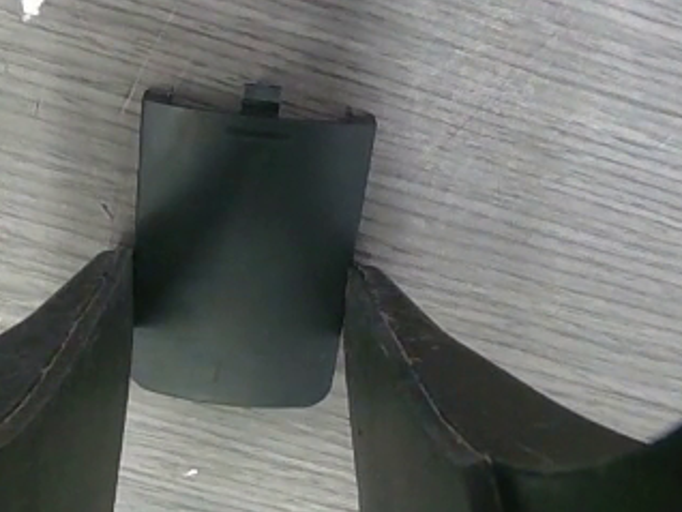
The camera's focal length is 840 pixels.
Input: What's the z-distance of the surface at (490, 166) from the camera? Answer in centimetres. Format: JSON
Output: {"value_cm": 14.4}
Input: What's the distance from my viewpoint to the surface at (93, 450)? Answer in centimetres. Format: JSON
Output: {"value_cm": 10.1}
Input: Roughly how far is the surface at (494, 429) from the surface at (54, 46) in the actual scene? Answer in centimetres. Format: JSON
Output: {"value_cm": 9.2}
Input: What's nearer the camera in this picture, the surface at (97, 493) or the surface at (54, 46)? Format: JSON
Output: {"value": "surface at (97, 493)"}
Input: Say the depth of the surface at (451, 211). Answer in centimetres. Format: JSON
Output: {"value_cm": 14.7}
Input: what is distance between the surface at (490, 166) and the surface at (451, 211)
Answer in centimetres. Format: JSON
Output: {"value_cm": 1.0}
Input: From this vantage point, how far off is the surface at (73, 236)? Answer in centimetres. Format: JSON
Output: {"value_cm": 14.5}
